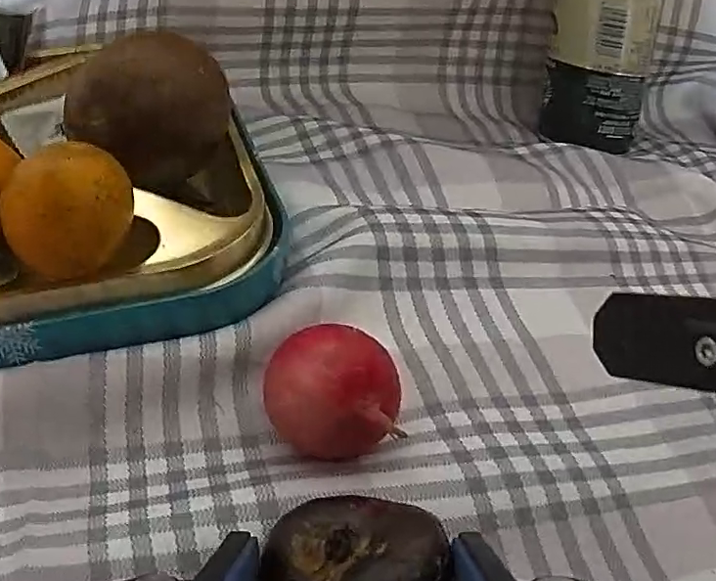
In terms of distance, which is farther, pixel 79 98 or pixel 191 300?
pixel 79 98

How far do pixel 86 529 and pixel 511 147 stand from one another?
269mm

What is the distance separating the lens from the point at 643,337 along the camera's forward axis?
0.469 feet

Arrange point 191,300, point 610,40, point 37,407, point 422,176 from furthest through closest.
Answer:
point 610,40
point 422,176
point 191,300
point 37,407

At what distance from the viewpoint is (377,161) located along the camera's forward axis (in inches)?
12.37

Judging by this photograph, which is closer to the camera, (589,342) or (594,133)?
(589,342)

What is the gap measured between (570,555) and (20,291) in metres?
0.169

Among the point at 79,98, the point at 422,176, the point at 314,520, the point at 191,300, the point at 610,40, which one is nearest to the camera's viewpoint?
the point at 314,520

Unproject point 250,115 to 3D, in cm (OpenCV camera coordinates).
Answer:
(-5.2, -8.6, 34.6)

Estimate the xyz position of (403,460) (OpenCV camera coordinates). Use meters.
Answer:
(0.013, 0.046, 0.195)

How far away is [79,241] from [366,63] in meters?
0.239

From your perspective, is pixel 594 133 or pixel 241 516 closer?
pixel 241 516

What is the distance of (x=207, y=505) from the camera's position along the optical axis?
0.175 meters

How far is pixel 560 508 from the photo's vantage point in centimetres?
18.9

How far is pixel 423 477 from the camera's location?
0.192 m

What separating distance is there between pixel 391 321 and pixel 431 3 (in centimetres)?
21.1

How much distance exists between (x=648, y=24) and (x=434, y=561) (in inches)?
12.32

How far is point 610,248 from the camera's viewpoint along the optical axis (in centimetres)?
28.8

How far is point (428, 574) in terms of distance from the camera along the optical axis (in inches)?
5.60

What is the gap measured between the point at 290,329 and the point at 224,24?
0.210 meters

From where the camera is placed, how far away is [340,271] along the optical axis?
0.807 feet

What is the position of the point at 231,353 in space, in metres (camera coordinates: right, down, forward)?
(-0.037, 0.018, 0.211)

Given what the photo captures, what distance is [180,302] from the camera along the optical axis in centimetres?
20.6
